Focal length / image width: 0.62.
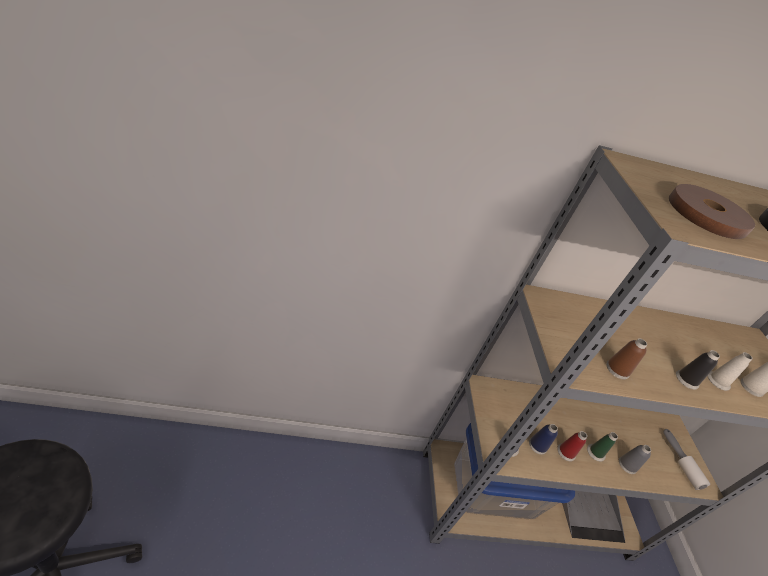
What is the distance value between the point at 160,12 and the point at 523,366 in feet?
5.02

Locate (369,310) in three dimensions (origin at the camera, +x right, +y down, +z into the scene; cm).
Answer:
(-4.8, 7.4, 158.6)

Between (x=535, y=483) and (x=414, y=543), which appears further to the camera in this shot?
(x=414, y=543)

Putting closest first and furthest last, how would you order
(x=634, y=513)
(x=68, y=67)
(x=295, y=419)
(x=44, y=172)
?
1. (x=68, y=67)
2. (x=44, y=172)
3. (x=295, y=419)
4. (x=634, y=513)

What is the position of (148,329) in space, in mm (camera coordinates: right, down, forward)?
(-801, 141, 1635)

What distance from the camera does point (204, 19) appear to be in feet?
3.31

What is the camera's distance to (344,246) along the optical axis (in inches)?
55.51

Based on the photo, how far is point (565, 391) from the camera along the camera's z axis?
122.3 centimetres

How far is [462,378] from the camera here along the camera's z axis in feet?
6.02

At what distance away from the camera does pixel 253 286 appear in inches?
59.47

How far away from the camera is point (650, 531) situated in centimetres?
215.0

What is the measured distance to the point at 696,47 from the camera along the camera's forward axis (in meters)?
1.06

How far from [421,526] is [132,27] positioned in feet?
6.16

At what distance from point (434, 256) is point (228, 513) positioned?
4.013 feet

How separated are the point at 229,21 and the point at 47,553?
126.3 centimetres

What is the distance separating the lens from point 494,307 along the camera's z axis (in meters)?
1.58

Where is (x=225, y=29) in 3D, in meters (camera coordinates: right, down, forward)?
(-0.337, -0.550, 1.023)

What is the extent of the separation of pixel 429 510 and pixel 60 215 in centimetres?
167.8

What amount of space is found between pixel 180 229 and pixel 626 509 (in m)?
2.11

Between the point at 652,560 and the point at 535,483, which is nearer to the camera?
the point at 535,483

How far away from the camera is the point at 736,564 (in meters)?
1.82

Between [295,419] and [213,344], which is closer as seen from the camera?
[213,344]

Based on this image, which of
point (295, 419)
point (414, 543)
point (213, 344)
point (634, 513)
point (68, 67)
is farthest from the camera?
point (634, 513)
